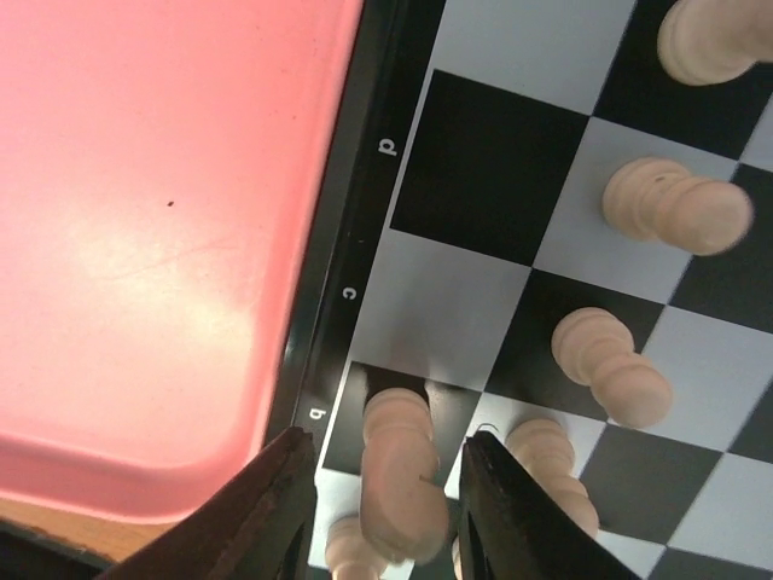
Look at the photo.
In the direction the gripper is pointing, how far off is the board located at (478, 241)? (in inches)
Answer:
0.9 in
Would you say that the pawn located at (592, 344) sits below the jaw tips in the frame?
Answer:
no
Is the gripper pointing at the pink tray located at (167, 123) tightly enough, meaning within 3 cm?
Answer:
no
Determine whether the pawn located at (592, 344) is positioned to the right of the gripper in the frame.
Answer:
yes
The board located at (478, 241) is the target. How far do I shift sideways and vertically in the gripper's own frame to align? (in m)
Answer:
0.018 m right, 0.038 m up
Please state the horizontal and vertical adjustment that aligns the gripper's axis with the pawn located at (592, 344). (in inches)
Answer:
1.6 in right, 0.8 in up
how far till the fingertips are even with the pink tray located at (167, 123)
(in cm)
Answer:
3.8 cm
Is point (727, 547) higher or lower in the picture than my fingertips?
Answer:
lower
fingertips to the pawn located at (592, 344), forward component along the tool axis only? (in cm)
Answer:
1.0 cm
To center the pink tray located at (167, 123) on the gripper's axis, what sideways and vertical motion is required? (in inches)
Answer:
2.0 in left, 2.3 in up
